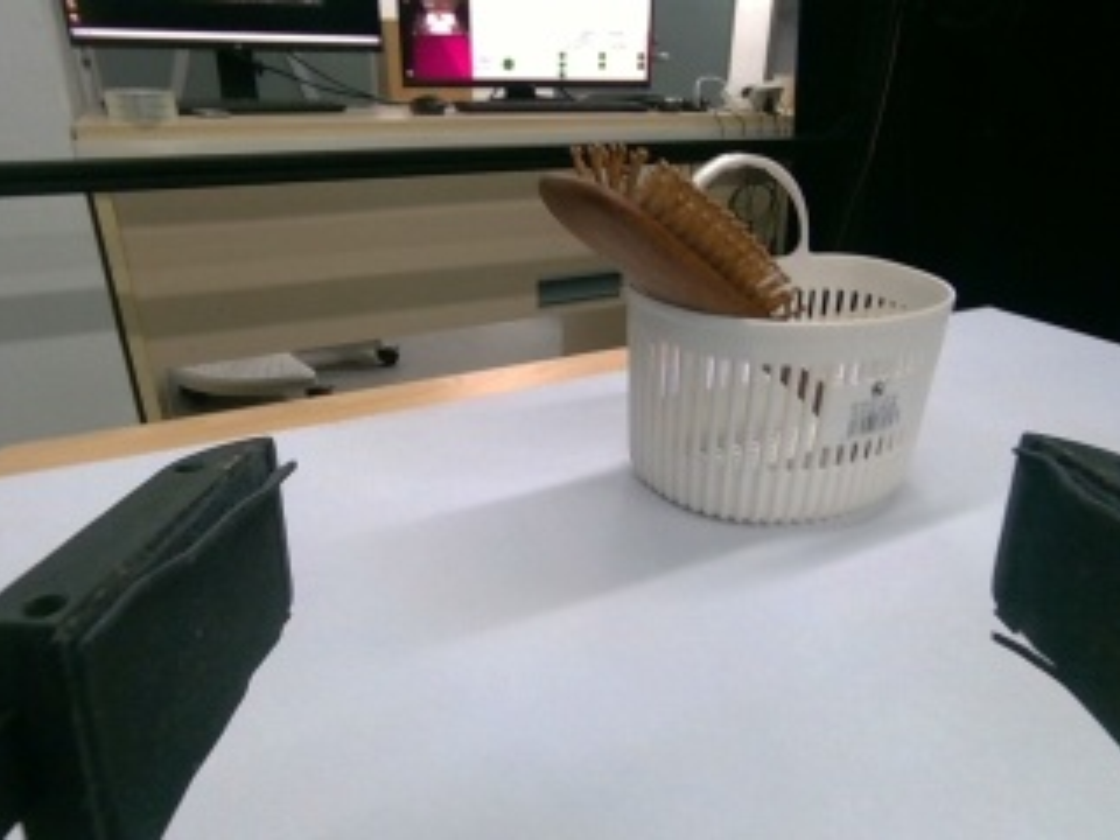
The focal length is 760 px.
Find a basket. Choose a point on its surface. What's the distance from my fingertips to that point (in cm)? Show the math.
Where the fingertips would meet: pixel (622, 470), depth ≈ 11.4 cm
Basket: pixel (775, 404), depth ≈ 32.8 cm
Ahead = object depth − fingertip depth = 32.8 − 11.4 = 21.4 cm
Right of the fingertips ≈ 8.4 cm
Down from the fingertips ≈ -1.4 cm
Total distance = √(ahead² + right² + down²) = √(21.4² + 8.4² + (-1.4)²) = 23.0 cm
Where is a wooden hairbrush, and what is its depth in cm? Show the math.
Pixel: (631, 204)
Edges: (574, 165), (771, 316)
Span in pixels = √((771 − 574)² + (316 − 165)²) = 248 px
Actual span ≈ 10.5 cm
Distance = focal length × actual span / span in pixels = 760 × 10.5 / 248 = 32.2 cm
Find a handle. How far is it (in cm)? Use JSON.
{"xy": [729, 162], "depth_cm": 38.2}
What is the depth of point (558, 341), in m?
2.394
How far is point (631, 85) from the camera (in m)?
1.889
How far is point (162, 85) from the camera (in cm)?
193.6
